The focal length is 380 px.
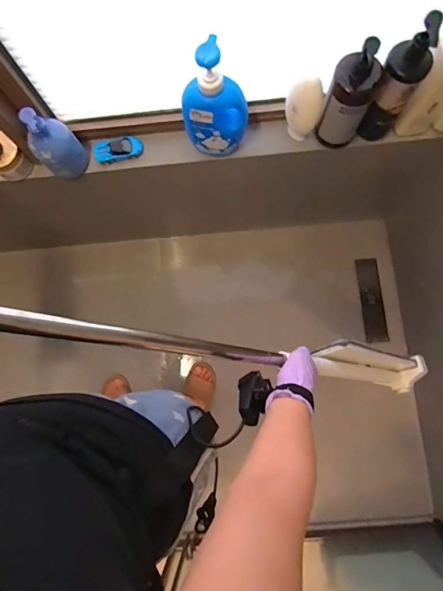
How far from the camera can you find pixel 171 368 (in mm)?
1309

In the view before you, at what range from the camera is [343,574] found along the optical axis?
3.437ft

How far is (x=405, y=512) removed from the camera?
121.3 centimetres

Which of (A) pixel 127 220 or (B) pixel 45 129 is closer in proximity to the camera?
(B) pixel 45 129

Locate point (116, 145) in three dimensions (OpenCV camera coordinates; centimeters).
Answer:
(-24.8, -35.6, 89.5)

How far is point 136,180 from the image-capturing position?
3.272ft

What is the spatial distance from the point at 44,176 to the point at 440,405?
143.3 centimetres

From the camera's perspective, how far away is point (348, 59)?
2.297 ft

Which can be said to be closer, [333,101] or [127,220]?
[333,101]

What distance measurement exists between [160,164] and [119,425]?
688mm

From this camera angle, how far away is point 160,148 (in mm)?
898

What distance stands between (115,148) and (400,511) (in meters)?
1.373

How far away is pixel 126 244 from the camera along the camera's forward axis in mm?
1815

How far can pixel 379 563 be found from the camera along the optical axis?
1.025 m

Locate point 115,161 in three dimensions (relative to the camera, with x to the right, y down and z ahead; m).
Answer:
(-0.253, -0.318, 0.898)

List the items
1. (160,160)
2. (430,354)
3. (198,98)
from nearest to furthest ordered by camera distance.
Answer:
(198,98) → (160,160) → (430,354)

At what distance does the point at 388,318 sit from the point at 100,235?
3.477 ft

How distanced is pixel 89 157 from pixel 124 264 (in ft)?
3.239

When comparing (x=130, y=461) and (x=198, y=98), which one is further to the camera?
(x=198, y=98)

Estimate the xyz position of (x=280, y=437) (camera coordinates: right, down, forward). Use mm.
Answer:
(66, 161, 428)

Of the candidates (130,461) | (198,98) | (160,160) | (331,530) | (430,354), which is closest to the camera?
(130,461)

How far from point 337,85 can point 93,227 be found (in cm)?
83.8

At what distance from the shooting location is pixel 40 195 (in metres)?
1.004
